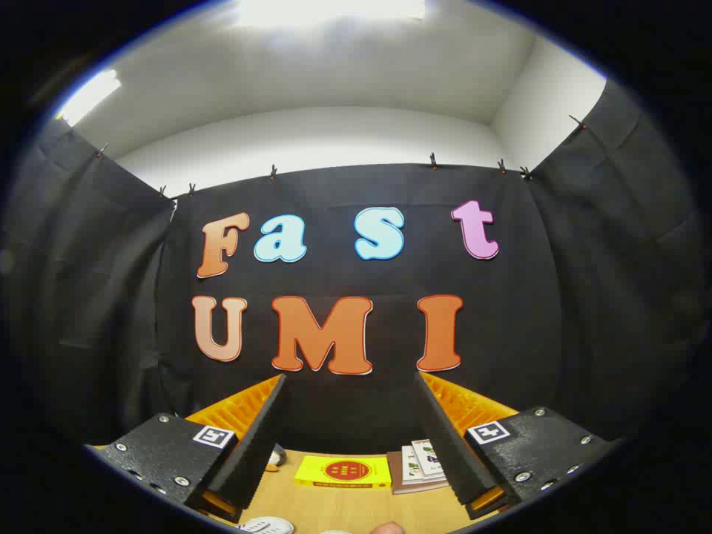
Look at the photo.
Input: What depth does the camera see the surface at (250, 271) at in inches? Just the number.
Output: 37.1
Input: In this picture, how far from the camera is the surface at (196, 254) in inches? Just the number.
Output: 40.9
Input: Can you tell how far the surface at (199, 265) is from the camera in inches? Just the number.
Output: 39.8
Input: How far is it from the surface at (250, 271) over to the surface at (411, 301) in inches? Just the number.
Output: 25.7
